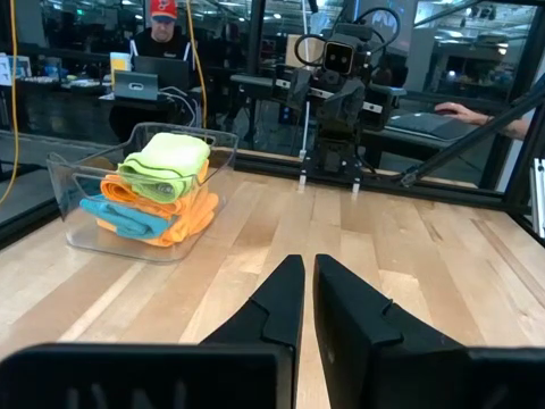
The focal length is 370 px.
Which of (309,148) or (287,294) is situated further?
(309,148)

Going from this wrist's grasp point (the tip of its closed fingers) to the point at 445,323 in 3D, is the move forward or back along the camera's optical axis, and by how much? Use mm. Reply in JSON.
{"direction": "forward", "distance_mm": 267}

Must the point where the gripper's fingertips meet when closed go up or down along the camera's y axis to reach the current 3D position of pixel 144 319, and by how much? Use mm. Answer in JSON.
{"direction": "down", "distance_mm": 86}

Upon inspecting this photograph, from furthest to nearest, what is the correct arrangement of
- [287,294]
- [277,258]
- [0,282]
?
1. [277,258]
2. [0,282]
3. [287,294]

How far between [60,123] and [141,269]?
365.4 centimetres

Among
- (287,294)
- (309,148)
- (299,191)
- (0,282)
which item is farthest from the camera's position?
(309,148)

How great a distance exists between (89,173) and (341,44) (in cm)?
38.3

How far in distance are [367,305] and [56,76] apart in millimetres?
3147

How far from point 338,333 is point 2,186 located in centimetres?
316.7

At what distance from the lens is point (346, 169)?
748 millimetres

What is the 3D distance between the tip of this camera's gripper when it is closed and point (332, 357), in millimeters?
30

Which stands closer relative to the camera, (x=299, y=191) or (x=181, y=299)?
(x=181, y=299)

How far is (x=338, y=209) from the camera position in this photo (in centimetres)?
63.2

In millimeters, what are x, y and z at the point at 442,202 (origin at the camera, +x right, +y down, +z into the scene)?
(335, -3, 719)

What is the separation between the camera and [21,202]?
239.3 cm

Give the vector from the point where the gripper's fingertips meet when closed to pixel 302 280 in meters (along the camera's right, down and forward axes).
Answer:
(-0.004, -0.002, -0.022)

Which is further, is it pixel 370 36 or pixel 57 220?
pixel 370 36

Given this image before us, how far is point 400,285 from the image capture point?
1.421 ft

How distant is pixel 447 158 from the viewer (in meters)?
0.677

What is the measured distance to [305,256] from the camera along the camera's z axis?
1.559 ft

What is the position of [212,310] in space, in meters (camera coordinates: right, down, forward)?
(-0.058, 0.104, 0.359)

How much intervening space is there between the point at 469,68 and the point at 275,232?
7.891 ft

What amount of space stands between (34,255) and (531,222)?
77.9 cm

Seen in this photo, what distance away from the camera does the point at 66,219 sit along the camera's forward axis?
17.30 inches

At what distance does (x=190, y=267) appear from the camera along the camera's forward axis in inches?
16.68

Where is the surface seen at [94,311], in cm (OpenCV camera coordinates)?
(-16.5, 10.0, 34.0)

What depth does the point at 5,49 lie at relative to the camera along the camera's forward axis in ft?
6.961
